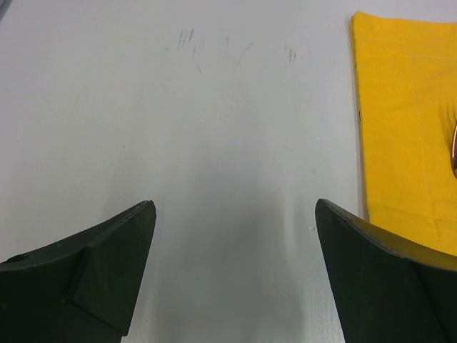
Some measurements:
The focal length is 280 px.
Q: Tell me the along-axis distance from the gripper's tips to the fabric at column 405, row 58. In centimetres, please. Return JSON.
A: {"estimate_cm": 14.3}
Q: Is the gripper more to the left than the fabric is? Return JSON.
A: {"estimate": true}
